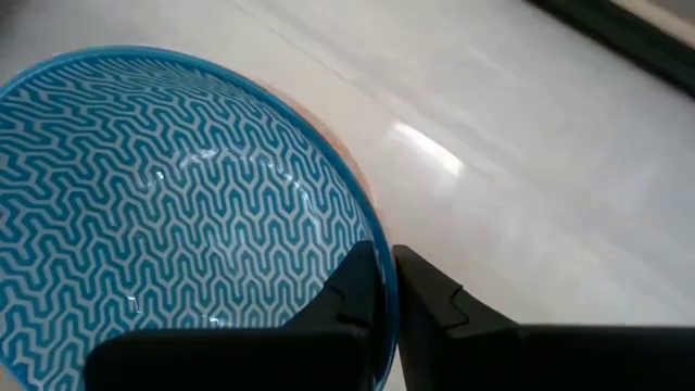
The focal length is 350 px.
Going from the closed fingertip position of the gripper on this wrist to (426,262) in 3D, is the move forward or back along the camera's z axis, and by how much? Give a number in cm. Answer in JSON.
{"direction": "back", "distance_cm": 2.1}

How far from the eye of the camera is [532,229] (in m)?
0.282

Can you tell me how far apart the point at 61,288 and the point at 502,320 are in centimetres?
14.9

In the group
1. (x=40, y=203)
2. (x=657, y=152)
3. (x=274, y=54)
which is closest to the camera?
(x=40, y=203)

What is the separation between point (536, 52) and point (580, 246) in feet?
0.527

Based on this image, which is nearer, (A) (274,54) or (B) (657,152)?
(B) (657,152)

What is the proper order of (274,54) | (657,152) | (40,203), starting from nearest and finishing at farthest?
1. (40,203)
2. (657,152)
3. (274,54)

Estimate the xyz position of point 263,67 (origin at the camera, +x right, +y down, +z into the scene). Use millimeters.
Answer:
(-85, -130, 352)

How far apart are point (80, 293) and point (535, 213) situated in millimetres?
294

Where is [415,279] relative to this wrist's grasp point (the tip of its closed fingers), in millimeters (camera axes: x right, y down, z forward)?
(5, 0, -29)

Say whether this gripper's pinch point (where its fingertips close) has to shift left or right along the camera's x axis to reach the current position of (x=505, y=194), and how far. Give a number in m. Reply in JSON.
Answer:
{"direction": "right", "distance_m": 0.119}

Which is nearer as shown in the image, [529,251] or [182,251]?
[182,251]

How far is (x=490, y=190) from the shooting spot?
0.958 ft

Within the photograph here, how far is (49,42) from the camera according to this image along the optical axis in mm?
423

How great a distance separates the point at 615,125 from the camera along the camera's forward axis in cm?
27.2

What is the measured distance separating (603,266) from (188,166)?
29.8 centimetres

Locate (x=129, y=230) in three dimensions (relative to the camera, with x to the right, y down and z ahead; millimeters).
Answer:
(-81, 13, 130)

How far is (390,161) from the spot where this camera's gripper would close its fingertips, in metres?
0.213

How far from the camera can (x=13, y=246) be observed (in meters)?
0.123

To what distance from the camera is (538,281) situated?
0.279 m

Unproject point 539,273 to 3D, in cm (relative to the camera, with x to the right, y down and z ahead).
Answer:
(15.2, 6.1, 27.9)

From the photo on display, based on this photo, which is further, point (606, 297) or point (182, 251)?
point (606, 297)

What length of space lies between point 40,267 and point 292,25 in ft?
0.985

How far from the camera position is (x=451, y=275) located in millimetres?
296

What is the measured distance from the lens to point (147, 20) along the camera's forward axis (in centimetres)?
39.2

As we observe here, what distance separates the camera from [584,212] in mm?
273
